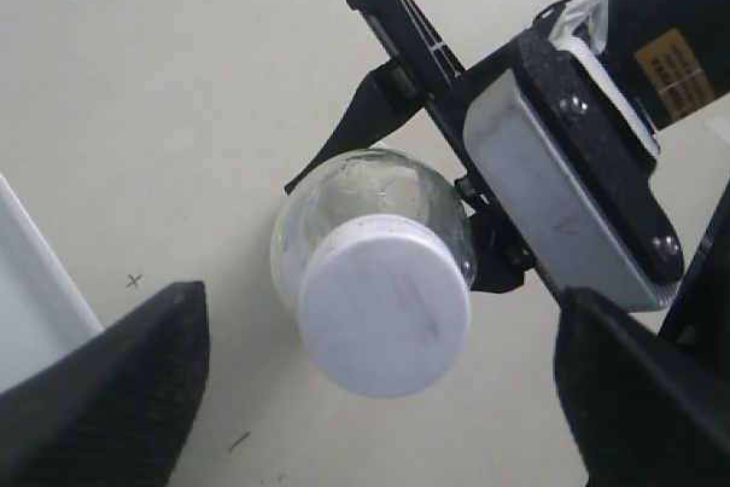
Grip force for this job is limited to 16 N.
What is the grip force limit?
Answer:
The grip force limit is 16 N.
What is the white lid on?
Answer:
The white lid is on the clear, rounded container.
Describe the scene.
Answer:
A clear container with a white lid is seen from above on a pale surface with a few small dark marks. Black mechanical parts of another arm or gripper are right beside it at the upper right, and part of a white object shows at the left. Two blurry dark fingers frame the bottom corners of the view.
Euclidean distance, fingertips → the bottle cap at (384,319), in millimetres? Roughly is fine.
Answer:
around 3mm
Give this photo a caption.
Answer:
A robot's black gripper reaches toward a clear container with a white lid on a pale surface.
